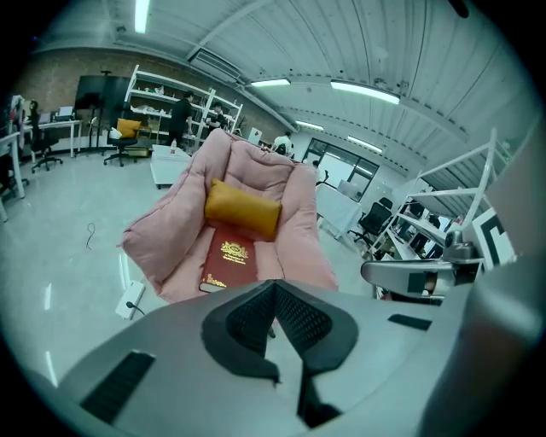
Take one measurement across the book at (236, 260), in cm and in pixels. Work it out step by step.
Physical span ≈ 17.5 cm
Opposite edges: (208, 252), (256, 266)
Span in pixels = sqrt((256 - 208)^2 + (266 - 252)^2) = 50 px
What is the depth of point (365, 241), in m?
2.597
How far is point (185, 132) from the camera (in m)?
2.556
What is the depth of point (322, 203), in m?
2.255
